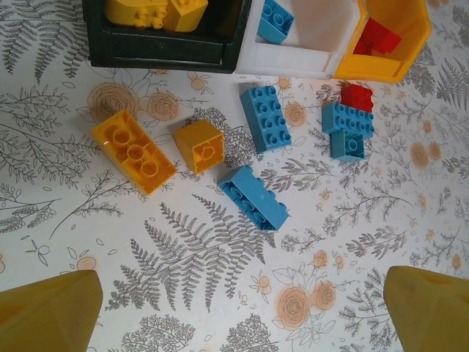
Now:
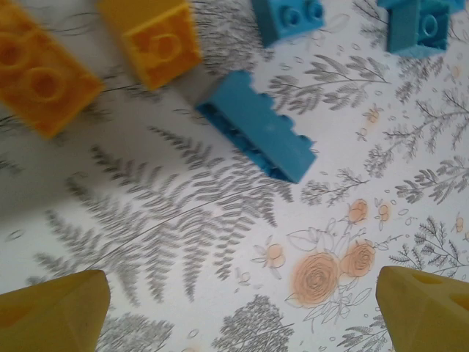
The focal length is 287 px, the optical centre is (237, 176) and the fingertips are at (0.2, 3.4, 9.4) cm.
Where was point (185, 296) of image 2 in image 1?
[204, 307]
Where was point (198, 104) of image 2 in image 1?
[219, 183]
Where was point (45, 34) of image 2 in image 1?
[154, 145]
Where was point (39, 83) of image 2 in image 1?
[146, 168]
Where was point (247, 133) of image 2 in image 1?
[249, 199]
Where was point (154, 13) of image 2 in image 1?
[207, 137]
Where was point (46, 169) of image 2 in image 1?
[134, 214]
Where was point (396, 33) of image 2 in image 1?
[335, 147]
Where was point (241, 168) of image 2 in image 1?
[243, 222]
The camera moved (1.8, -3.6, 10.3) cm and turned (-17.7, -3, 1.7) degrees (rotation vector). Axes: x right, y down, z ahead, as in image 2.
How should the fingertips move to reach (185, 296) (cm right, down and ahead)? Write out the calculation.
Same point in image 1: (204, 307)
Lens distortion: small
With the camera's turn undone = (204, 307) rotated by (17.7, 3, -1.7) degrees = (224, 211)
Disparity in y = 211 - 296 = -85 px
Pixels from centre = 211 - 176 = 35 px
Depth = (focal length * move down - pixels from centre * move ahead) / disparity = (287 * (-3.6) - 35 * 10.3) / (-85) = (-1033.2 - 360.5) / (-85) = -1393.7 / (-85) = 16.4 cm
Right of the camera = (x - centre x) * depth / focal length = (185 - 237) * 16.4 / 287 = -3.0 cm
Down from the camera = (y - centre y) * depth / focal length = (296 - 176) * 16.4 / 287 = 6.9 cm
Offset = (right, down, depth) - fingertips = (-3.0, 6.9, 16.4) - (0.2, 3.4, 9.4) = (-3.2, 3.5, 7.0) cm
Between the fingers? no
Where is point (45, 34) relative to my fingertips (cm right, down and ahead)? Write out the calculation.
Same point in image 1: (154, 145)
Lens distortion: small
With the camera's turn undone = (154, 145) rotated by (17.7, 3, -1.7) degrees = (162, 53)
Disparity in x = 162 - 45 = 117 px
Pixels from centre = 162 - 237 = -75 px
Depth = (focal length * move right - pixels from centre * move ahead) / disparity = (287 * 1.8 - (-75) * 10.3) / 117 = (516.6 - (-772.5)) / 117 = 1289.1 / 117 = 11.0 cm
Right of the camera = (x - centre x) * depth / focal length = (45 - 237) * 11.0 / 287 = -7.4 cm
Down from the camera = (y - centre y) * depth / focal length = (34 - 176) * 11.0 / 287 = -5.4 cm
Offset = (right, down, depth) - fingertips = (-7.4, -5.4, 11.0) - (0.2, 3.4, 9.4) = (-7.6, -8.8, 1.6) cm
Between the fingers? no
